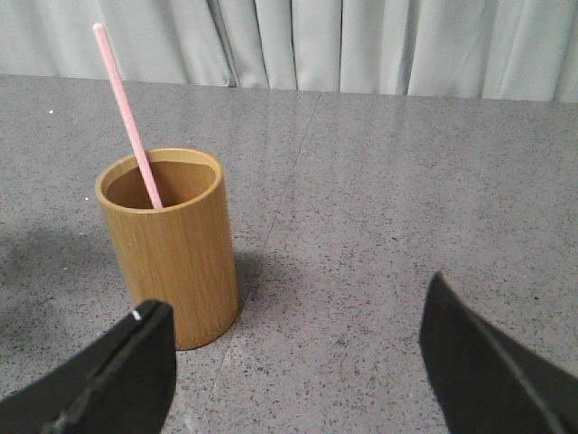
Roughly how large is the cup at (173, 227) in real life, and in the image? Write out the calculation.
Real size ≈ 15.0 cm
Opposite edges: (149, 151), (211, 341)
Size in the image = √((211 − 149)² + (341 − 151)²) = 200 px
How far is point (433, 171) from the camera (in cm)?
53.4
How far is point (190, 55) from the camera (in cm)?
76.4
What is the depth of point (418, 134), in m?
0.609
